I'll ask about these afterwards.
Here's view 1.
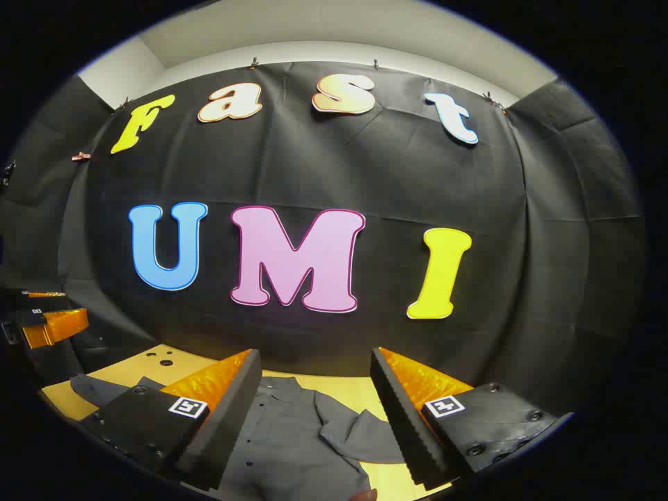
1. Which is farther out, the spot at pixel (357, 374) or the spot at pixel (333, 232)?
The spot at pixel (357, 374) is deeper.
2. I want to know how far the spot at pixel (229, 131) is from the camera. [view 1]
Somewhere near 530 mm.
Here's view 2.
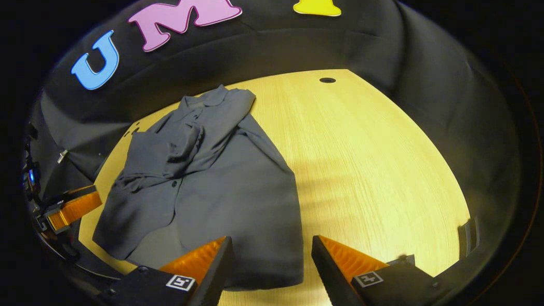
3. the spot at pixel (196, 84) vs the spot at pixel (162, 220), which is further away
The spot at pixel (196, 84), it's more distant.
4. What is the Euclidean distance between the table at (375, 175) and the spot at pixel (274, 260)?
~200 mm
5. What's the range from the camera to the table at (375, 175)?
Its depth is about 221 mm.
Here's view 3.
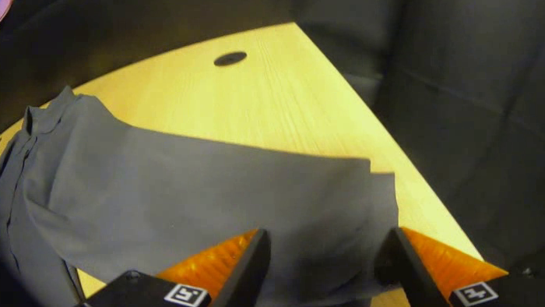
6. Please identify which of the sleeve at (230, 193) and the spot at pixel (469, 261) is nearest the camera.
It looks like the spot at pixel (469, 261) is nearer.
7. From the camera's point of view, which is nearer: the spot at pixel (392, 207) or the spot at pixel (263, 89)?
the spot at pixel (392, 207)
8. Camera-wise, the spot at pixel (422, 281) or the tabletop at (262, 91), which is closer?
Should be the spot at pixel (422, 281).
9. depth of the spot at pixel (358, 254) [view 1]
I'd estimate 574 mm.
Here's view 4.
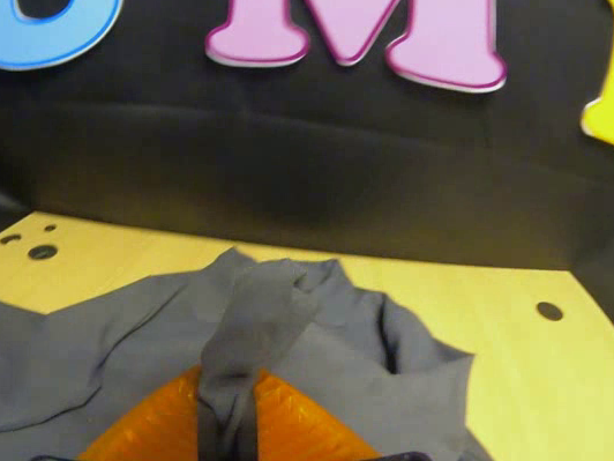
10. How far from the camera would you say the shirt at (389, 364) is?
The camera is 374 mm from the shirt at (389, 364).
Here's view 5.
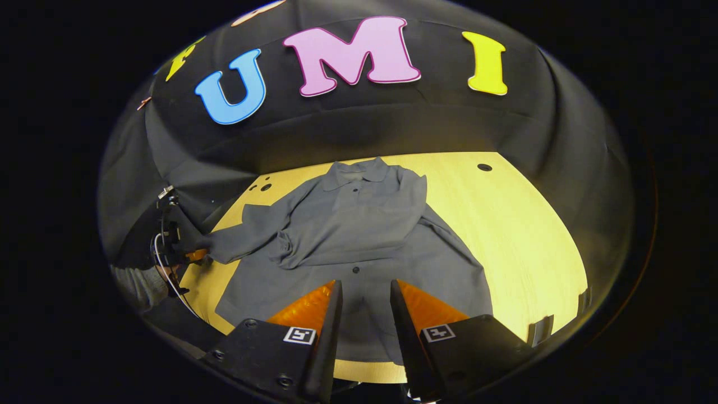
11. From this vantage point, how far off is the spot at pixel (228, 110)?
411 mm, roughly.
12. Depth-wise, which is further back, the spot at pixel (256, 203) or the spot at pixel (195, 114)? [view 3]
The spot at pixel (195, 114) sits farther back.
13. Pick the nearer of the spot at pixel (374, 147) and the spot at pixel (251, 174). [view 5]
The spot at pixel (374, 147), by the look of it.
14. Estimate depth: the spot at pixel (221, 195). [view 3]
Depth: 187 mm.
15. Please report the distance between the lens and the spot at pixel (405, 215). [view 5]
Depth: 362 mm.
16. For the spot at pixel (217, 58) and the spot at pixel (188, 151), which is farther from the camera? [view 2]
The farther one is the spot at pixel (217, 58).
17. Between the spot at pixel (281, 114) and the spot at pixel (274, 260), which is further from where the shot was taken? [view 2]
It would be the spot at pixel (281, 114).
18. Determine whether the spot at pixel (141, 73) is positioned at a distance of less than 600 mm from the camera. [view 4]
Yes.
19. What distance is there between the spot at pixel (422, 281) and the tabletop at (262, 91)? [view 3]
Somewhere around 261 mm.
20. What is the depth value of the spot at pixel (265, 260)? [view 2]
Somewhere near 160 mm.
